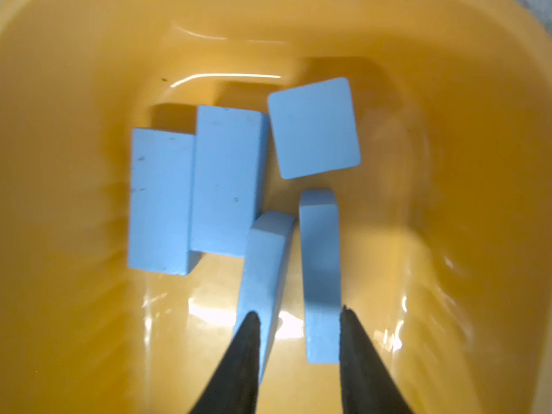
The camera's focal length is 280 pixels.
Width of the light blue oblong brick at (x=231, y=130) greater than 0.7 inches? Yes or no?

yes

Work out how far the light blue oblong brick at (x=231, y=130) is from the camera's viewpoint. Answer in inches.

4.6 inches

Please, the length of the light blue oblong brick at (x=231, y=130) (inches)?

2.3 inches

